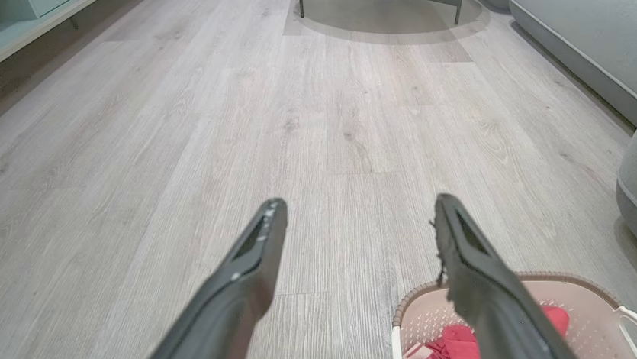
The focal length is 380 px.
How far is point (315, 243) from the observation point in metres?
0.73

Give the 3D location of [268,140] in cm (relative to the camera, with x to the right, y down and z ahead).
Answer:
(-12.9, -10.6, 99.7)

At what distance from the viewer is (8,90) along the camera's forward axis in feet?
4.34

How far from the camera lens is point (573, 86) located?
1.09 meters

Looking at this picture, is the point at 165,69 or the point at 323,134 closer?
the point at 323,134

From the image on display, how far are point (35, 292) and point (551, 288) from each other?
84.7 centimetres

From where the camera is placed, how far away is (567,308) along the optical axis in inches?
18.59

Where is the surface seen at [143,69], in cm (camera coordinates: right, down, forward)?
(-61.1, -39.1, 136.6)

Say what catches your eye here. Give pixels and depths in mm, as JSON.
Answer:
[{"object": "basket", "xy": [596, 346], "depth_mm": 441}]

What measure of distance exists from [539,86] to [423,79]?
1.252 ft

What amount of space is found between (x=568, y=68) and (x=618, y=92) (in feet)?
0.90

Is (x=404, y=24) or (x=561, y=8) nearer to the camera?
(x=561, y=8)

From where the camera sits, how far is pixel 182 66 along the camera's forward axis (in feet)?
4.49

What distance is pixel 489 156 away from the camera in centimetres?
87.3

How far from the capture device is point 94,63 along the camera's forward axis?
143.2cm

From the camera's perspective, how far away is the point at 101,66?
1407mm

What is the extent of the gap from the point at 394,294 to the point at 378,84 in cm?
76.0
